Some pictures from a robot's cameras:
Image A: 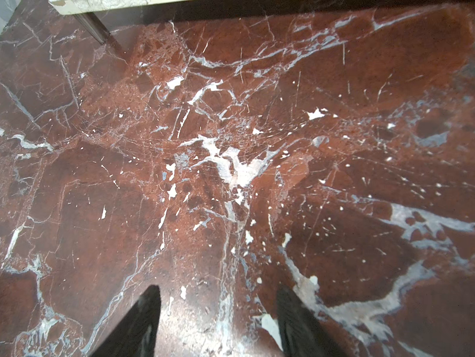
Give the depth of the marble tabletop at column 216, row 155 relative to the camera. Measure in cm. 18.9cm
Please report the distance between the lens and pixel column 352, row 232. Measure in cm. 14.8cm
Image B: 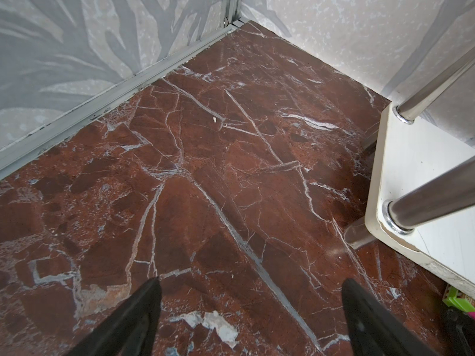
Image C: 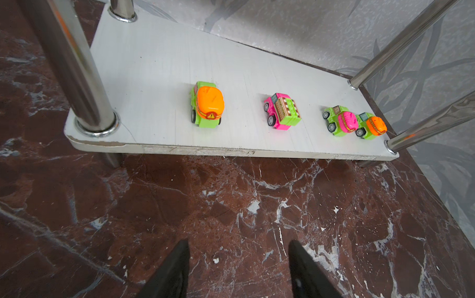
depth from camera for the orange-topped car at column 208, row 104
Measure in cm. 16.4cm
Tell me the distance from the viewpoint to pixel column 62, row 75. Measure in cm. 10.5cm
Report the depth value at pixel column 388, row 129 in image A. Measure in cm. 16.2cm
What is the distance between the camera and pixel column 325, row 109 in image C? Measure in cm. 29.2cm
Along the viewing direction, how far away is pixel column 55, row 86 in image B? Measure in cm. 26.8cm
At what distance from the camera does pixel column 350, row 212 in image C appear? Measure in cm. 30.6cm
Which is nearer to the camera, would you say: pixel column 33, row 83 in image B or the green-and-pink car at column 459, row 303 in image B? the green-and-pink car at column 459, row 303 in image B
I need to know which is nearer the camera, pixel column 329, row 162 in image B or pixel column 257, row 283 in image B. pixel column 257, row 283 in image B
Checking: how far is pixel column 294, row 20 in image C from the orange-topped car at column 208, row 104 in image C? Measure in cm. 44.0cm
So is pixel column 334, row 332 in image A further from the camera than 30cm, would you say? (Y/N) N
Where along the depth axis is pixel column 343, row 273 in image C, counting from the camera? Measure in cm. 24.6cm
